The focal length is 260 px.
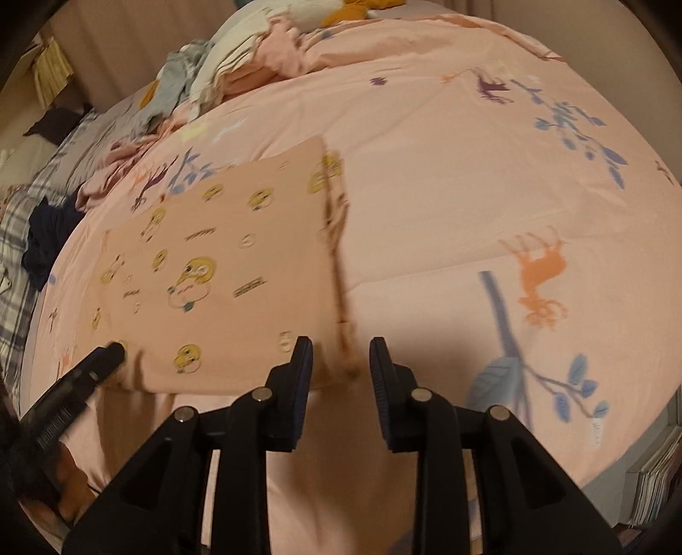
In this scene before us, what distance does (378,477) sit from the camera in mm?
111

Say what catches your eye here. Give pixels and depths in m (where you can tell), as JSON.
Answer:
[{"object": "dark navy garment", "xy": [46, 238]}, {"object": "peach duck-print garment", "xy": [222, 273], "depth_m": 0.192}, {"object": "pink bedspread", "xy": [469, 179], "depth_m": 0.192}, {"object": "plaid cloth", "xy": [16, 273]}]

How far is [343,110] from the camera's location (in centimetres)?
28.7

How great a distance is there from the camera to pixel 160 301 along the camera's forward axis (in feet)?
0.639

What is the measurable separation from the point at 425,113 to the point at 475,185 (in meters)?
0.132

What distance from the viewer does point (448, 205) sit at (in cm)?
18.4

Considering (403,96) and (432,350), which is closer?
(432,350)

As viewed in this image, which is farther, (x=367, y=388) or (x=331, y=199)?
(x=331, y=199)

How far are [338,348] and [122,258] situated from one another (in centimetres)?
30.9

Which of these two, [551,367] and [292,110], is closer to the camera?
[551,367]

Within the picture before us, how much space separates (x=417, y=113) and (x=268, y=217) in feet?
0.689

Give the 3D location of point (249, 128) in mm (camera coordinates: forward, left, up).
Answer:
(321, 135, 220)

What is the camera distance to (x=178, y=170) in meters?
0.326

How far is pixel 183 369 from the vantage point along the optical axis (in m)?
0.157

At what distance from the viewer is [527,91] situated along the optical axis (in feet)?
0.860

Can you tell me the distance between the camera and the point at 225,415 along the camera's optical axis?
2.82 inches

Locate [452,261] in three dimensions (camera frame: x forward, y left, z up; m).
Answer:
(0.162, -0.073, 0.012)

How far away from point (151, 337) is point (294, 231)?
0.515 ft
